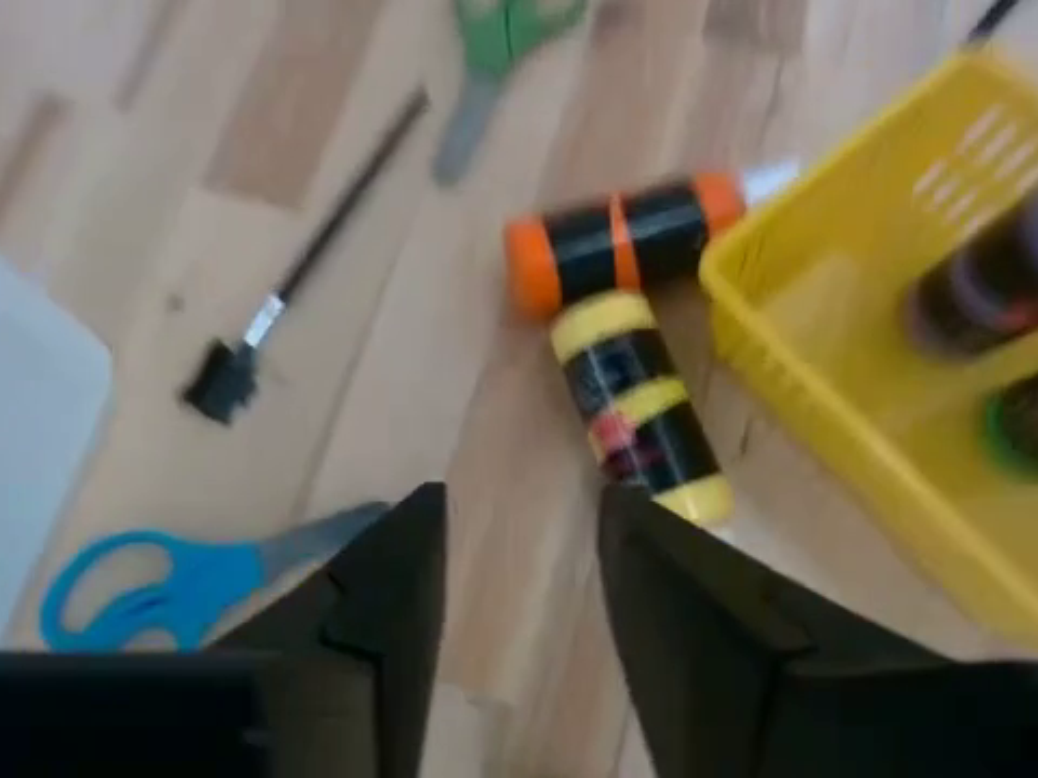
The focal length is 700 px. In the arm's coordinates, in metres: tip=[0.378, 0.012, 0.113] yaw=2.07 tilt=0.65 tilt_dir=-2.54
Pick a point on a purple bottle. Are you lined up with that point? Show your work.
Purple bottle: pixel (1019, 247)
Where the gripper would land if it went straight down: (522, 556)
Offset right in the picture: about 0.132 m
Offset up in the picture: about 0.075 m
Picture right, in the arm's axes = (cos(yaw), sin(yaw)) = (cos(2.07), sin(2.07)) = (-0.479, 0.878)
Picture up, in the arm's axes = (-sin(yaw), cos(yaw)) = (-0.878, -0.479)
Move = offset right * picture right + offset up * picture up = 0.132 * (-0.479, 0.878) + 0.075 * (-0.878, -0.479) = (-0.129, 0.080) m
Target = tip + move = (0.378, 0.012) + (-0.129, 0.080) = (0.249, 0.092) m
Distance to move = sqrt((-0.129)^2 + 0.080^2) = 0.152 m
Lined up (within 0.02 m)? 0.152 >= 0.02, so no
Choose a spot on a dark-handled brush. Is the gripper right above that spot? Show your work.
Dark-handled brush: pixel (297, 273)
Where the gripper would land if it went straight down: (522, 556)
Offset right in the picture: about -0.083 m
Offset up in the picture: about 0.105 m
Picture right, in the arm's axes = (cos(yaw), sin(yaw)) = (cos(2.07), sin(2.07)) = (-0.479, 0.878)
Picture up, in the arm's axes = (-sin(yaw), cos(yaw)) = (-0.878, -0.479)
Move = offset right * picture right + offset up * picture up = -0.083 * (-0.479, 0.878) + 0.105 * (-0.878, -0.479) = (-0.052, -0.123) m
Target = tip + move = (0.378, 0.012) + (-0.052, -0.123) = (0.326, -0.111) m
Distance to move = sqrt((-0.052)^2 + (-0.123)^2) = 0.134 m
Lined up (within 0.02 m)? 0.134 >= 0.02, so no
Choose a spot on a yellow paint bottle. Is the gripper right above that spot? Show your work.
Yellow paint bottle: pixel (636, 411)
Where the gripper would land if it went straight down: (522, 556)
Offset right in the picture: about 0.035 m
Offset up in the picture: about 0.040 m
Picture right, in the arm's axes = (cos(yaw), sin(yaw)) = (cos(2.07), sin(2.07)) = (-0.479, 0.878)
Picture up, in the arm's axes = (-sin(yaw), cos(yaw)) = (-0.878, -0.479)
Move = offset right * picture right + offset up * picture up = 0.035 * (-0.479, 0.878) + 0.040 * (-0.878, -0.479) = (-0.052, 0.012) m
Target = tip + move = (0.378, 0.012) + (-0.052, 0.012) = (0.326, 0.024) m
Distance to move = sqrt((-0.052)^2 + 0.012^2) = 0.053 m
Lined up (within 0.02 m)? 0.053 >= 0.02, so no
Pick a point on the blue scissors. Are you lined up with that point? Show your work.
Blue scissors: pixel (148, 584)
Where the gripper would land if it went straight down: (522, 556)
Offset right in the picture: about -0.129 m
Offset up in the picture: about -0.009 m
Picture right, in the arm's axes = (cos(yaw), sin(yaw)) = (cos(2.07), sin(2.07)) = (-0.479, 0.878)
Picture up, in the arm's axes = (-sin(yaw), cos(yaw)) = (-0.878, -0.479)
Move = offset right * picture right + offset up * picture up = -0.129 * (-0.479, 0.878) + (-0.009) * (-0.878, -0.479) = (0.070, -0.109) m
Target = tip + move = (0.378, 0.012) + (0.070, -0.109) = (0.448, -0.097) m
Distance to move = sqrt(0.070^2 + (-0.109)^2) = 0.130 m
Lined up (within 0.02 m)? 0.130 >= 0.02, so no
